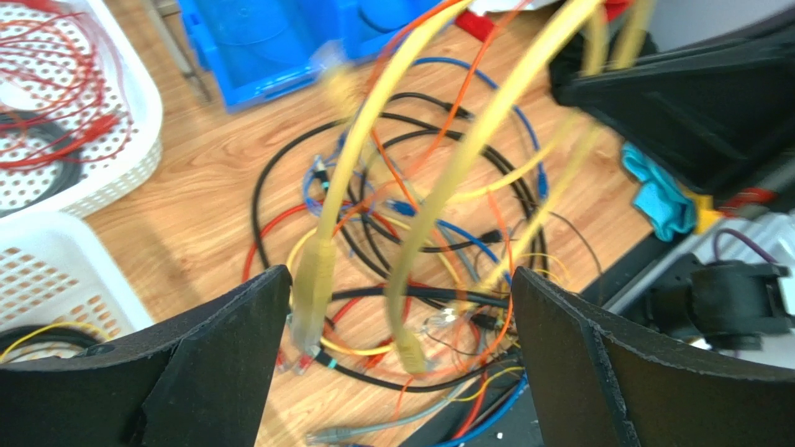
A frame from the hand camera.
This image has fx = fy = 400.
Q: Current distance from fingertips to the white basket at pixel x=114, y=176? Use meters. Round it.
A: 0.32 m
